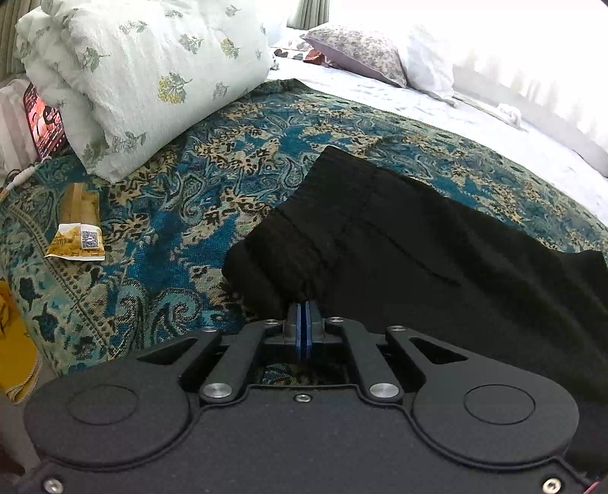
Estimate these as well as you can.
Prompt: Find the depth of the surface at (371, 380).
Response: Approx. 6.2 cm

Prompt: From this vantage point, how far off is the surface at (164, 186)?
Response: Approx. 25.7 cm

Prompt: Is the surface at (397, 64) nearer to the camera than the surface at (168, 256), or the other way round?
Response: The surface at (168, 256)

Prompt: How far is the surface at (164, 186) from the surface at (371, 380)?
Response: Approx. 26.3 cm

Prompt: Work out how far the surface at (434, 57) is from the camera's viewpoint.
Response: Approx. 75.3 cm

